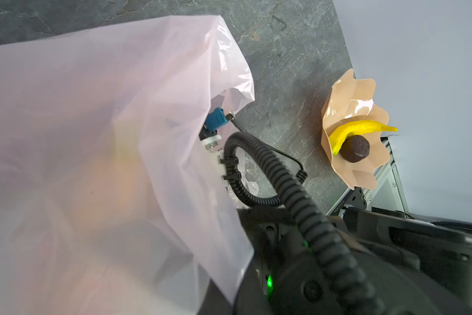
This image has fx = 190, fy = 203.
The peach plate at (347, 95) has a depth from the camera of 46.9 centimetres.
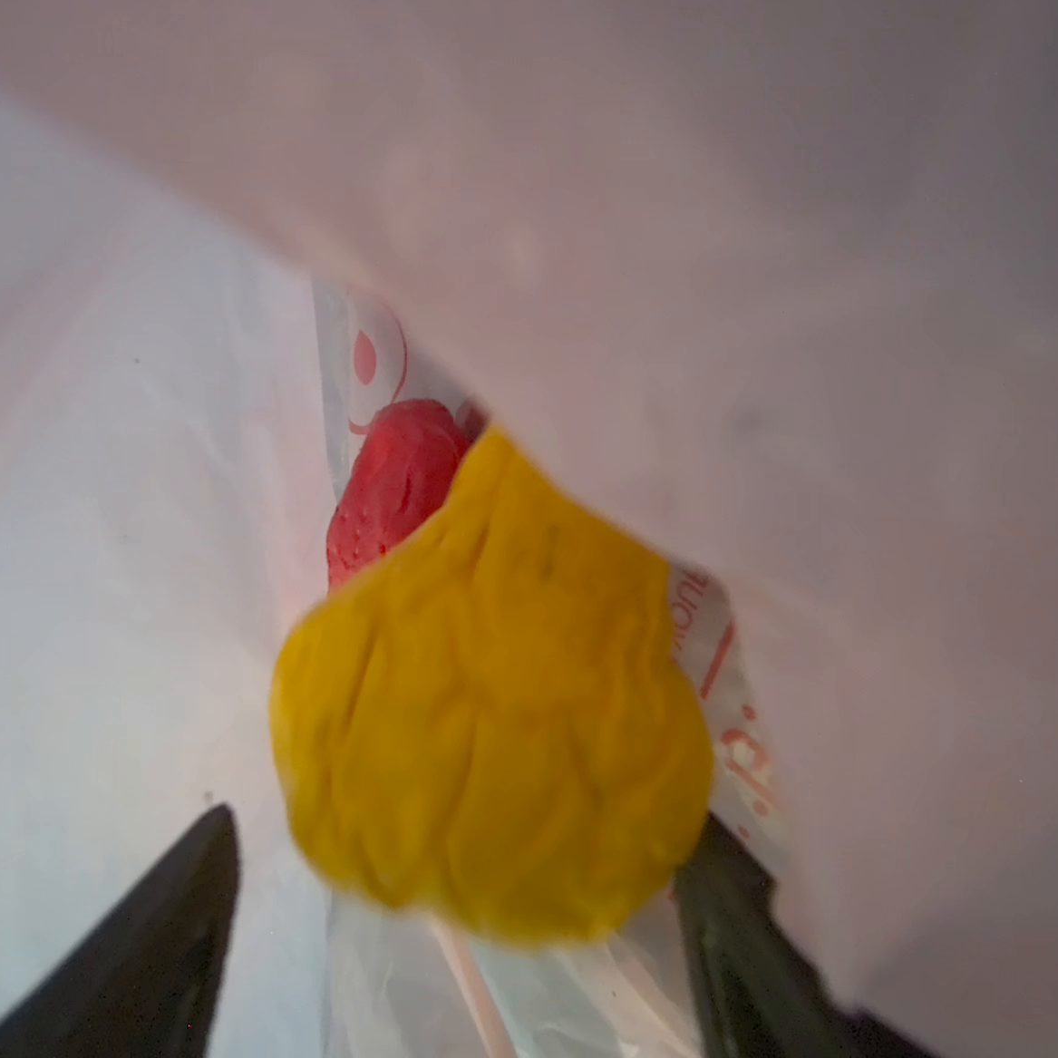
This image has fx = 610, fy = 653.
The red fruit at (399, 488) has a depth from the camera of 16.1 centimetres.
